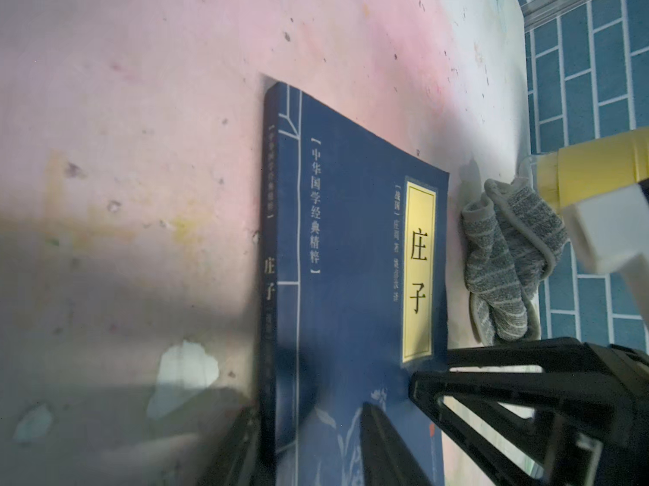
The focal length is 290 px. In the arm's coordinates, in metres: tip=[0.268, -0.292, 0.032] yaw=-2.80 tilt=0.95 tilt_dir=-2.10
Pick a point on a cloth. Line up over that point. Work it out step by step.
Cloth: at (503, 257)
Going straight down, the gripper lands at: (303, 405)
Offset right in the picture ≈ 0.222 m
Offset up in the picture ≈ 0.053 m
Picture right, in the arm's axes = (cos(yaw), sin(yaw)) = (cos(-2.80), sin(-2.80)) = (-0.942, -0.335)
Picture up, in the arm's axes = (-sin(yaw), cos(yaw)) = (0.335, -0.942)
Move = offset right · picture right + offset up · picture up = 0.222 · (-0.942, -0.335) + 0.053 · (0.335, -0.942) = (-0.191, -0.124) m
New position = tip + move = (0.268, -0.292) + (-0.191, -0.124) = (0.077, -0.416) m
Distance to move = √((-0.191)² + (-0.124)²) = 0.228 m
Already lined up (within 0.02 m)? 0.228 ≥ 0.02, so no
